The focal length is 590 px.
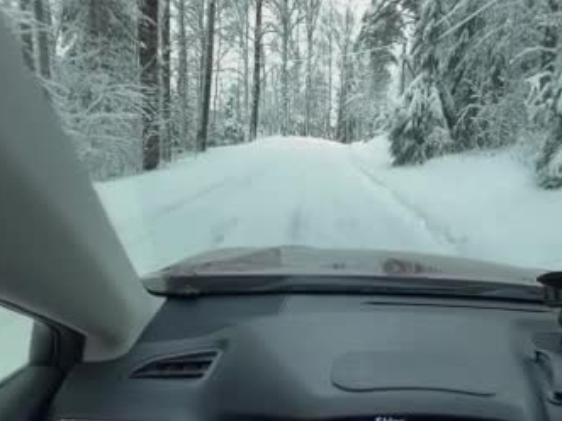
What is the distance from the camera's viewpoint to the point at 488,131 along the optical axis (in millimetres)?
12502

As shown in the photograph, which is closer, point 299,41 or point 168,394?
point 168,394

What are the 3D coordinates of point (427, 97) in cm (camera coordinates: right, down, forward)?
(361, -280, 1441)

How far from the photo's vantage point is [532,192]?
8.52 meters

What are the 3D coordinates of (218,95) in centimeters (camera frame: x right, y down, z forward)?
(-177, -334, 1803)

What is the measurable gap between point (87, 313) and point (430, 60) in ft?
45.0

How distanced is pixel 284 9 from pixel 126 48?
3.08 m

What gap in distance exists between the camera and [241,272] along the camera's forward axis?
8.06 ft

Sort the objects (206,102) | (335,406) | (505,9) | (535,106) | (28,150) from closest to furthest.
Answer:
(28,150) < (335,406) < (535,106) < (505,9) < (206,102)

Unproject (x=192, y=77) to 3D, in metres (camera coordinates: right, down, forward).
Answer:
(-1.86, -2.89, 13.50)

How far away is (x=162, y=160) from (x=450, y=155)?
6.82 meters

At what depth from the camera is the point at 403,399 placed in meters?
1.74

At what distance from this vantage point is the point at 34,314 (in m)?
1.56

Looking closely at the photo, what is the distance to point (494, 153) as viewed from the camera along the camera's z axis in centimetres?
1175

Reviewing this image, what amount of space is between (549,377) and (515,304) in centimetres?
52

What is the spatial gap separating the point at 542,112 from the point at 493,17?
3625 millimetres

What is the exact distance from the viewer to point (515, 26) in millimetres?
11566

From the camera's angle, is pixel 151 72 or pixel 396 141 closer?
pixel 151 72

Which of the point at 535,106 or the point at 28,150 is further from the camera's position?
the point at 535,106

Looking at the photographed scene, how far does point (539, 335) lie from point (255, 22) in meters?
6.33

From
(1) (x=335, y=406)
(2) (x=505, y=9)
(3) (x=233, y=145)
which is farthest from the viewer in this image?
(3) (x=233, y=145)

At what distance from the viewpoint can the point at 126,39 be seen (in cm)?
890

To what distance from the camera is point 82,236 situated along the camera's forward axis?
135 centimetres
